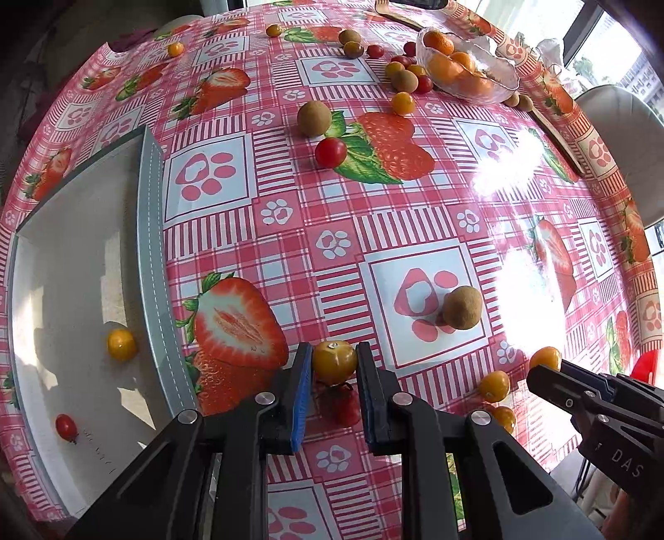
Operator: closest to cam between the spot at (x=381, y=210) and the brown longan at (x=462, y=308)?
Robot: The brown longan at (x=462, y=308)
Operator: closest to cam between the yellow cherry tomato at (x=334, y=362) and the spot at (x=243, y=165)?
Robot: The yellow cherry tomato at (x=334, y=362)
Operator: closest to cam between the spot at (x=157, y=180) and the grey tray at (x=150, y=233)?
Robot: The grey tray at (x=150, y=233)
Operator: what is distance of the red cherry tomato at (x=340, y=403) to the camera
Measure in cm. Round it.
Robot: 12cm
